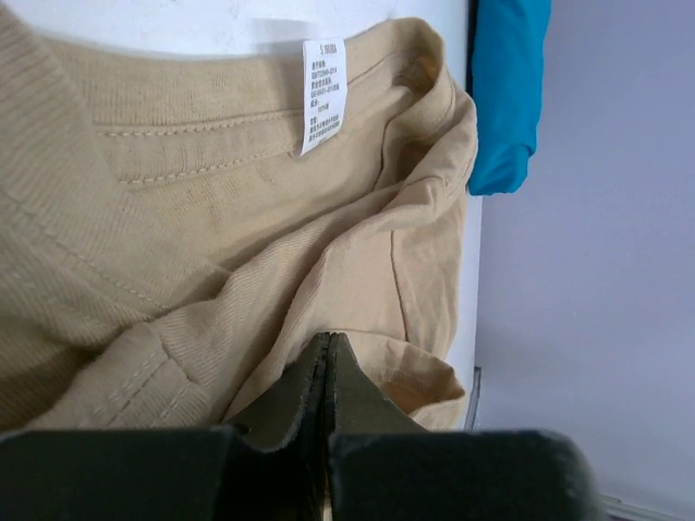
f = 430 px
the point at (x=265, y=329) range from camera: 117 millimeters
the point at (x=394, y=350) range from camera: 189 millimeters
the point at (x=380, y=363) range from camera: 186 millimeters
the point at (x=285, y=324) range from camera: 123 millimeters
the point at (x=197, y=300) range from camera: 99 millimeters
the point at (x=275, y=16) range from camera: 121 millimeters
